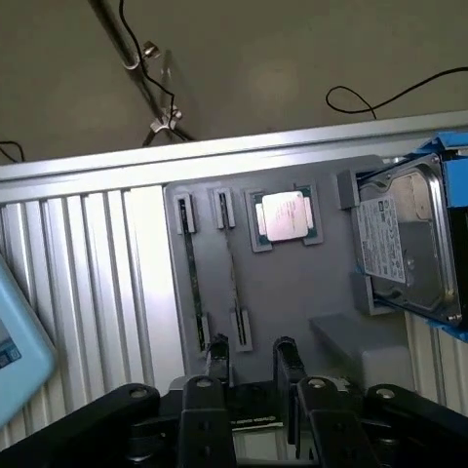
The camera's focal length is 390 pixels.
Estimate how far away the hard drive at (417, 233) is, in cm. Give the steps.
Actual size ≈ 10.0 cm
Opposite edges: (409, 160), (428, 317)
Size in pixels = √((428 - 409)² + (317 - 160)²) = 158 px
Distance = focal length × actual size / size in pixels = 390 × 10.0 / 158 = 24.7 cm
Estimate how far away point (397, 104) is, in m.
1.22
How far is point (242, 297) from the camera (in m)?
0.36
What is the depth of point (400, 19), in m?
1.23
